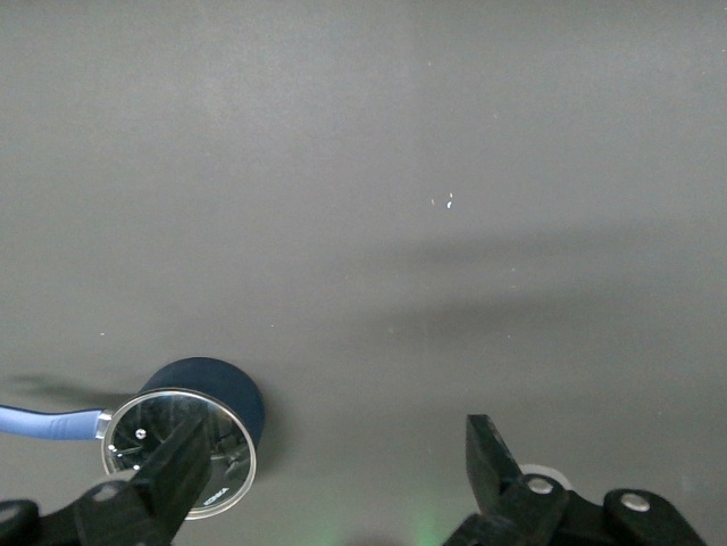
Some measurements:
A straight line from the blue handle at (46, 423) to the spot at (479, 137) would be 56.3 cm long.
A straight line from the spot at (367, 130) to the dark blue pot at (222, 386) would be 33.5 cm long.
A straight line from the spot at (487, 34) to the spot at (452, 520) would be 62.2 cm long.
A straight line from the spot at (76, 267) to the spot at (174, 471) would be 48.7 cm long.
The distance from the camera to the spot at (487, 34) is 44.7 cm.
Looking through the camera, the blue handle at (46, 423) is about 47.2 cm away.
